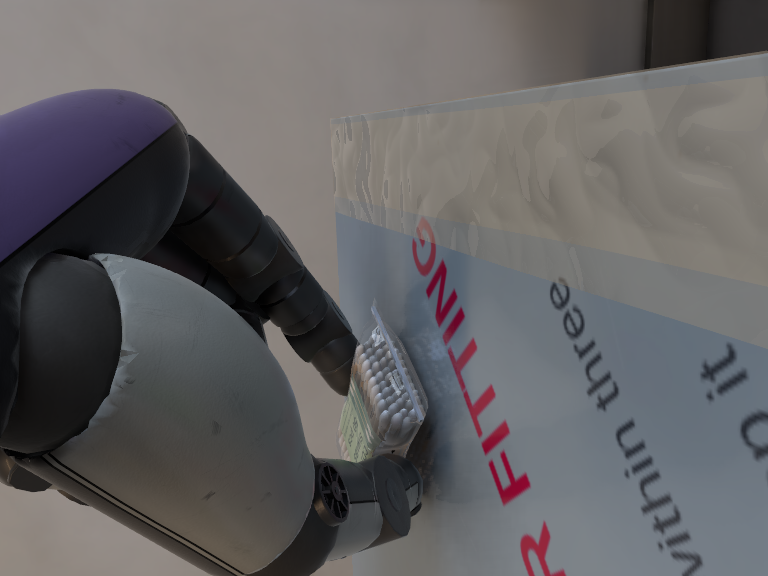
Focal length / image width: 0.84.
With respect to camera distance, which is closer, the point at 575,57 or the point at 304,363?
the point at 304,363

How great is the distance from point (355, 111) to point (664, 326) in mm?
594

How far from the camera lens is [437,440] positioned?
0.861ft

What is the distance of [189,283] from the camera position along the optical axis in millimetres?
141

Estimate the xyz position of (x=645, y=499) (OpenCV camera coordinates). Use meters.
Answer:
(0.061, 0.049, 0.151)

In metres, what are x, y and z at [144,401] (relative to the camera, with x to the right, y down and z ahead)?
(-0.046, 0.022, 0.123)

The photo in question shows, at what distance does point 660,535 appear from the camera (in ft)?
0.484

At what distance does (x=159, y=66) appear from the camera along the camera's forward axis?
61.6 cm

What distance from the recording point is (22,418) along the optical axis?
114mm

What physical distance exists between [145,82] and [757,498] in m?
0.621

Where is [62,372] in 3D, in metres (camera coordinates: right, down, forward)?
(-0.057, 0.015, 0.114)

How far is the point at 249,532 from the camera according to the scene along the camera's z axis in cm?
15.2

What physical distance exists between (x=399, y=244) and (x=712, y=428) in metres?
0.166

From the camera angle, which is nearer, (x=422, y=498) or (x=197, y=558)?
(x=197, y=558)

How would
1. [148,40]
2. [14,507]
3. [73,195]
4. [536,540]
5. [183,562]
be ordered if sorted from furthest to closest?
1. [183,562]
2. [14,507]
3. [148,40]
4. [536,540]
5. [73,195]

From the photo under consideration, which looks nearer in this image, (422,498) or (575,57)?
(422,498)

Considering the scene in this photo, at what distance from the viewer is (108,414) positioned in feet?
0.395

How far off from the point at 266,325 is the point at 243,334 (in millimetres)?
569

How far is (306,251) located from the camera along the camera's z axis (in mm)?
704

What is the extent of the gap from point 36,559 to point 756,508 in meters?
0.731

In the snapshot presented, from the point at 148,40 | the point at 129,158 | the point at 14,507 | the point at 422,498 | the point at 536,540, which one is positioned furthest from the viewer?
the point at 14,507

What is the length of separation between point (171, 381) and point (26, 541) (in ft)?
2.187

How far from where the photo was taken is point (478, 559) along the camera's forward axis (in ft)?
0.783
